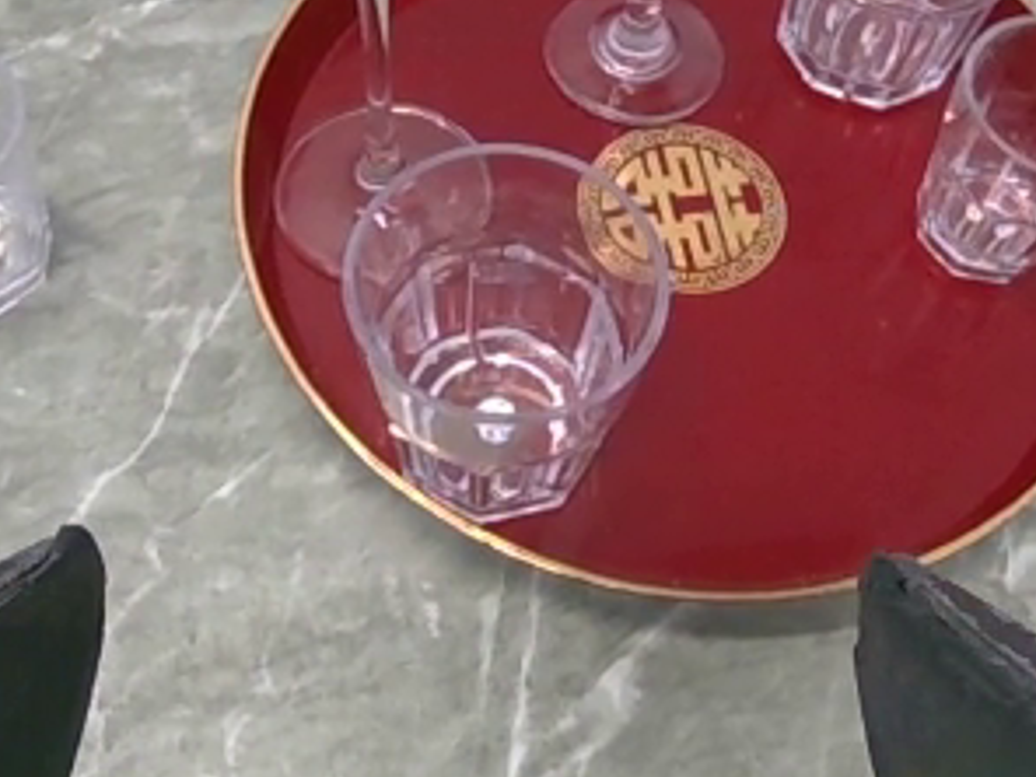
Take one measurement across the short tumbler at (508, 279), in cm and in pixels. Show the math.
Real size ≈ 10.2 cm
Endpoints: (406, 471), (573, 160)
Apparent size = √((573 - 406)² + (471 - 160)²) = 353 px
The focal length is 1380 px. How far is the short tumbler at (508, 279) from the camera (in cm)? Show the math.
Depth = focal length × real size / apparent size = 1380 × 10.2 / 353 = 39.9 cm
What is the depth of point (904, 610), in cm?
13.0
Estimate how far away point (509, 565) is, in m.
0.416
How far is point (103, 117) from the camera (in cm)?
47.9
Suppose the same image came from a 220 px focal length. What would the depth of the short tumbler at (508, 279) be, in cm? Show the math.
Depth = focal length × real size / apparent size = 220 × 10.2 / 353 = 6.4 cm
